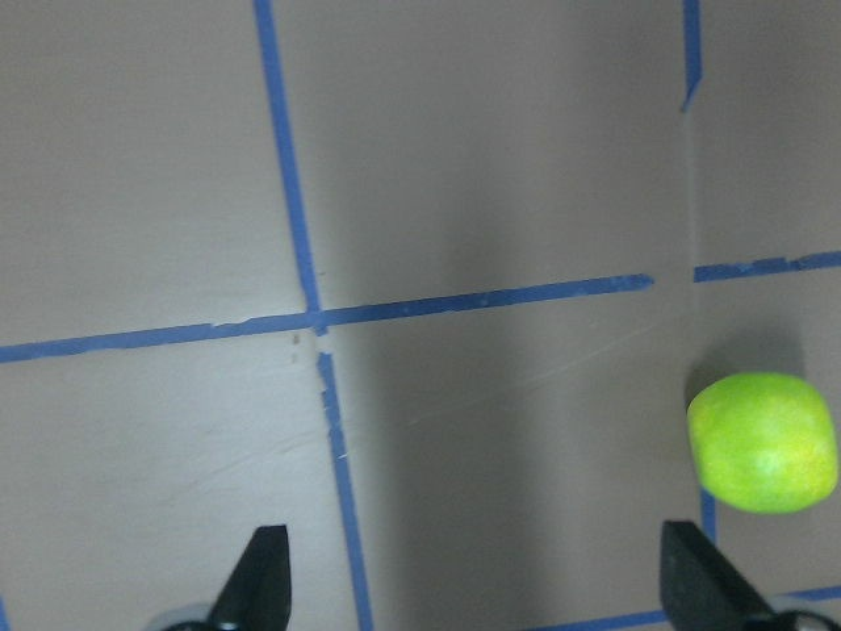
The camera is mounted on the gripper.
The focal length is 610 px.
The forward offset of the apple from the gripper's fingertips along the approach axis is 175 millimeters.
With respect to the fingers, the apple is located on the right.
